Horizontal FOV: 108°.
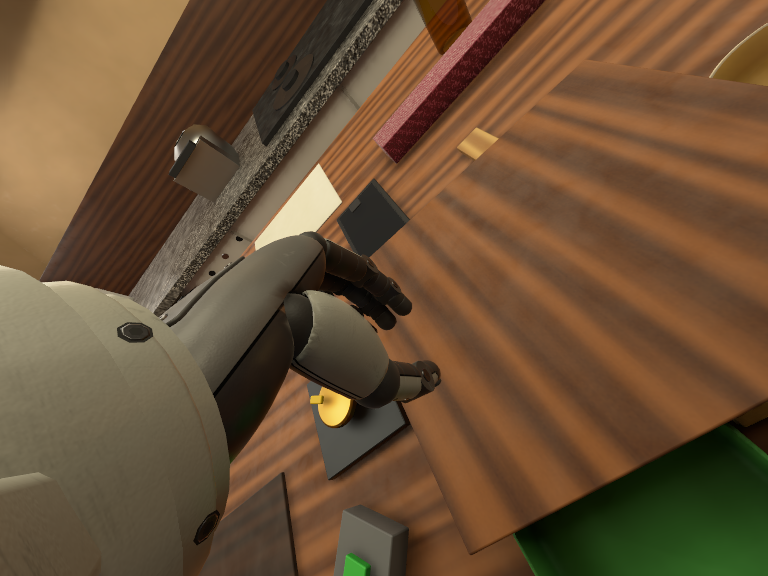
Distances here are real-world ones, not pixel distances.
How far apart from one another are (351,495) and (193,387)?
44.6 cm

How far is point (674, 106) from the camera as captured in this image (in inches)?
10.28

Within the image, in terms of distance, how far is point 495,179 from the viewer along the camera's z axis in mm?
347

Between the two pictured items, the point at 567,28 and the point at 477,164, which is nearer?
the point at 477,164

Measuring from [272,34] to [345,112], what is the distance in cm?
99.0

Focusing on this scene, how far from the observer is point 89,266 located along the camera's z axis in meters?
2.10

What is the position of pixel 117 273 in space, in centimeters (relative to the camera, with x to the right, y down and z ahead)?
(-212.7, -11.6, 221.3)

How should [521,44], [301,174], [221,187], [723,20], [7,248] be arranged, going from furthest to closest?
[7,248] → [221,187] → [301,174] → [521,44] → [723,20]

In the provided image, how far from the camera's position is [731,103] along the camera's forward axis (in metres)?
0.24

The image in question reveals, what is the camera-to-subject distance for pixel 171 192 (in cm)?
198.2

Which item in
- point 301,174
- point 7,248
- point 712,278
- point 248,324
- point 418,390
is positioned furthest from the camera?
point 7,248

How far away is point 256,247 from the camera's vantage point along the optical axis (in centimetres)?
90.4

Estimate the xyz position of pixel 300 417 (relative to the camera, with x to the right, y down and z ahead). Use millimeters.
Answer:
(-154, 238, 510)

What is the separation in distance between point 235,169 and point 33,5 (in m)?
1.21

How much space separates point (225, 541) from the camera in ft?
1.66

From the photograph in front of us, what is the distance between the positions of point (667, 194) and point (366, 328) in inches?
11.94

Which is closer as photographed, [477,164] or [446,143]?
[477,164]

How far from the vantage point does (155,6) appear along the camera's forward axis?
58.24 inches

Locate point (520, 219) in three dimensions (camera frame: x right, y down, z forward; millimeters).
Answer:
(150, -75, 306)

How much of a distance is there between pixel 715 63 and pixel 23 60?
8.753 ft

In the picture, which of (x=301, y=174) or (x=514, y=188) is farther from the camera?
(x=301, y=174)

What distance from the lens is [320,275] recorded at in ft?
0.32
